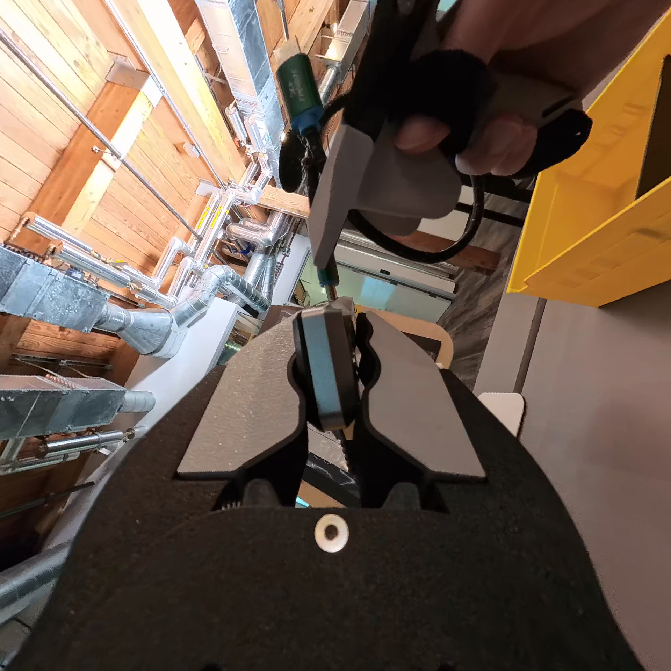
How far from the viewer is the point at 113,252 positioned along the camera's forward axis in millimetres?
2611

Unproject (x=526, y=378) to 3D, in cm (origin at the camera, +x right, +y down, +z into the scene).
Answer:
(29.8, 6.7, 43.8)

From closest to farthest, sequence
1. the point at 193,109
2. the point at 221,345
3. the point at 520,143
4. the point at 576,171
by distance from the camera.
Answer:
the point at 520,143 < the point at 576,171 < the point at 193,109 < the point at 221,345

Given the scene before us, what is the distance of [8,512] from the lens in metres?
2.034

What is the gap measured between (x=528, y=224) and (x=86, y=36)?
3.115 metres

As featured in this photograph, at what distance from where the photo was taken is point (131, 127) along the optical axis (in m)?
2.096

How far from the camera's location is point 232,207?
3.584 m

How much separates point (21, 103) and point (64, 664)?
2.949 metres

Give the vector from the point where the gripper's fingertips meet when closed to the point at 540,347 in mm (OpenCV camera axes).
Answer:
(316, 27, 289)

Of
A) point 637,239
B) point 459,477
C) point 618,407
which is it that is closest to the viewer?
point 459,477

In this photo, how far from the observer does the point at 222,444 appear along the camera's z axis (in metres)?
0.068

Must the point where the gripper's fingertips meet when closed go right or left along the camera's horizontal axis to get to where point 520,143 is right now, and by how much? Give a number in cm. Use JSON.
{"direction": "right", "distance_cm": 9.6}

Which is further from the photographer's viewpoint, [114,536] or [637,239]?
[637,239]

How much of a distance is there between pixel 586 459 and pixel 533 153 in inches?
11.89

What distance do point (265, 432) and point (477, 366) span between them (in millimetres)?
2760

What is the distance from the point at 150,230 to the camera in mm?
2906

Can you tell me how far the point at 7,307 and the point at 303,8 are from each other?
16.427ft

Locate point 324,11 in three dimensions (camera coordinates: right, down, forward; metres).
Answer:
(-0.149, -4.396, 3.818)

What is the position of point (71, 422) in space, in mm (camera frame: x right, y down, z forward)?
(-1876, 618, 2003)

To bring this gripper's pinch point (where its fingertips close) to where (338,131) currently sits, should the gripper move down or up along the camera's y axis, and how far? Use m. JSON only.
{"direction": "up", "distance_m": 0.071}

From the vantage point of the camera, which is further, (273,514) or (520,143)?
(520,143)

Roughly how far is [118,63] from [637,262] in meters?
3.321

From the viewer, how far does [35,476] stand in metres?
2.643

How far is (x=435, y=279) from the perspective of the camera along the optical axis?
4.286 m

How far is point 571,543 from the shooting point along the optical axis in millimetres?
52

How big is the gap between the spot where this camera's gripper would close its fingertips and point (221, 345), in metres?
3.056
